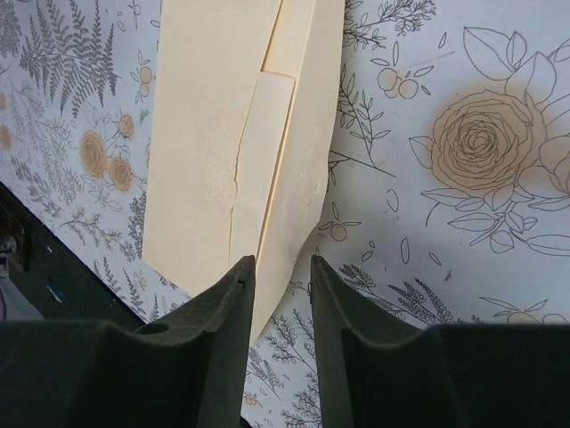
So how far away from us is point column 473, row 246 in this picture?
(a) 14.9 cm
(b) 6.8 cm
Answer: a
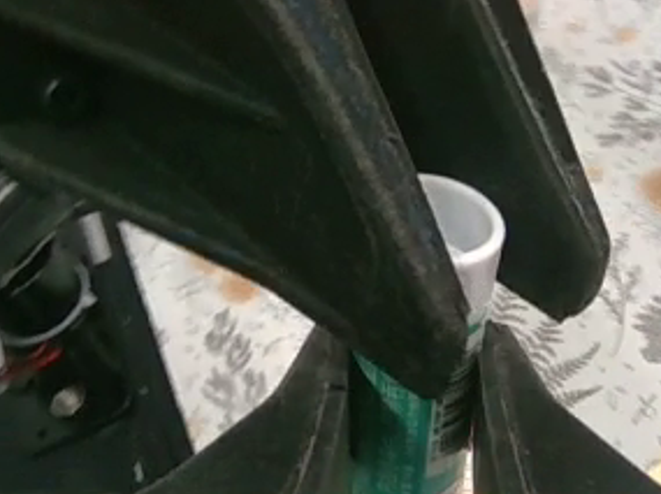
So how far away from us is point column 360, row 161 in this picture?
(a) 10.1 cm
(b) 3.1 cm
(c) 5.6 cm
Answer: a
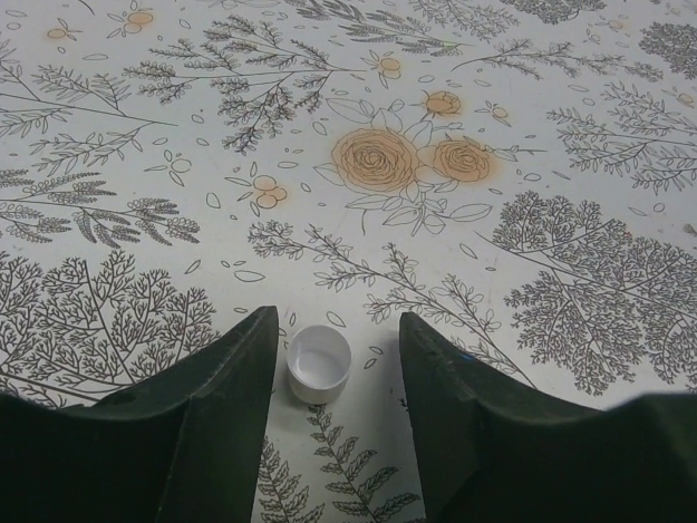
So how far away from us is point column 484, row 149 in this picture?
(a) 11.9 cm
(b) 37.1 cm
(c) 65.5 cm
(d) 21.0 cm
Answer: d
